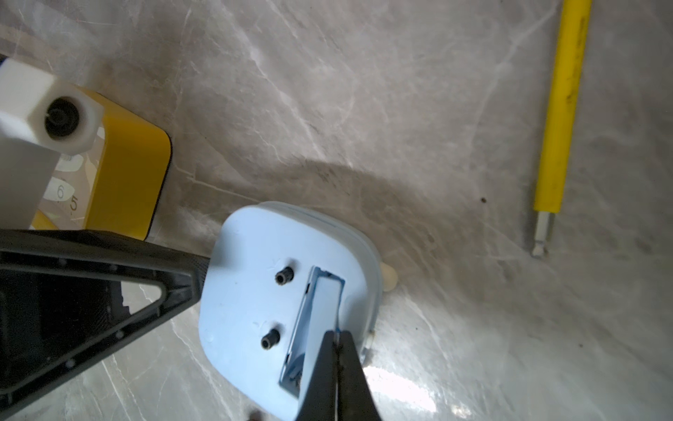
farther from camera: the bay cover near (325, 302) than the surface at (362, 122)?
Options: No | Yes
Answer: No
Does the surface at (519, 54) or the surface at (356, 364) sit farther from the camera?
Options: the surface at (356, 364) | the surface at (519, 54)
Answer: the surface at (519, 54)
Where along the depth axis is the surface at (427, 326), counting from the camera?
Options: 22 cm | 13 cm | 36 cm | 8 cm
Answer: 13 cm
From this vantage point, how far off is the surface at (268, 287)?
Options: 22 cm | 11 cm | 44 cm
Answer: 11 cm
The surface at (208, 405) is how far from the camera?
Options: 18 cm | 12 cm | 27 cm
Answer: 18 cm
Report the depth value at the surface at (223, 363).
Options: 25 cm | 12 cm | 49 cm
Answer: 12 cm
